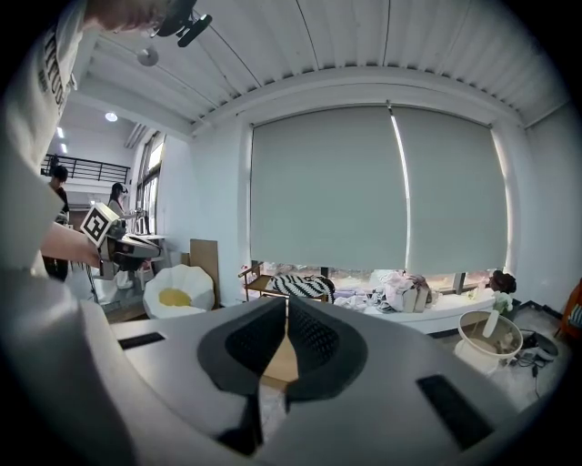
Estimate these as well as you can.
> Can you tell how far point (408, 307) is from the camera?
The depth is 91.6 centimetres.
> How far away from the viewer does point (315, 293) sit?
It's 92.8 centimetres away.
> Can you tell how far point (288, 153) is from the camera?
Point (288, 153) sits about 145.3 centimetres away.
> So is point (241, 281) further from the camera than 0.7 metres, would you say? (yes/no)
yes
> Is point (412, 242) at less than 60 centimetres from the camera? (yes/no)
no
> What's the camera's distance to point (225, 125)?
It's about 154.9 centimetres away.
